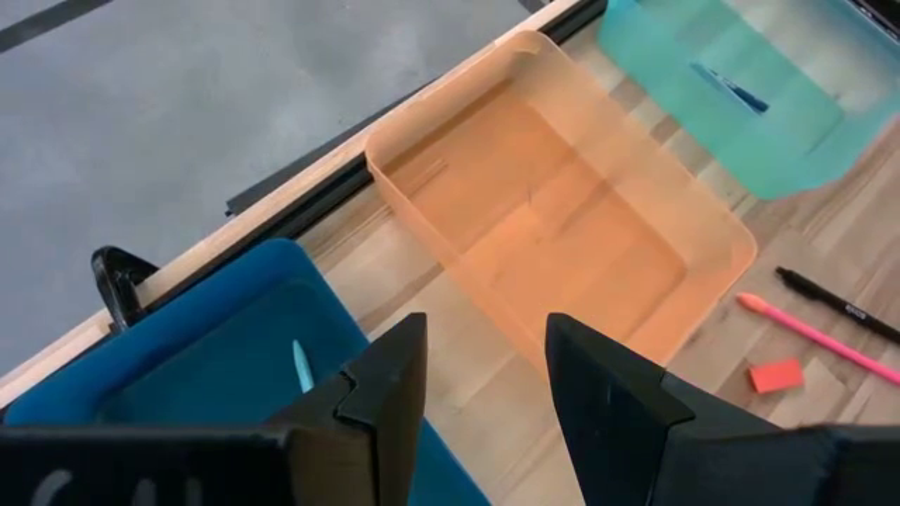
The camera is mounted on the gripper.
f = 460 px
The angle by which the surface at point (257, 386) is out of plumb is 90°.
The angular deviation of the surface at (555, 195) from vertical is 90°.
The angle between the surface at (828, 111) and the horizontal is 0°.
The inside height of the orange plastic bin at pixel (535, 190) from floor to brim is 5.8 centimetres.
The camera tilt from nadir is 18°.
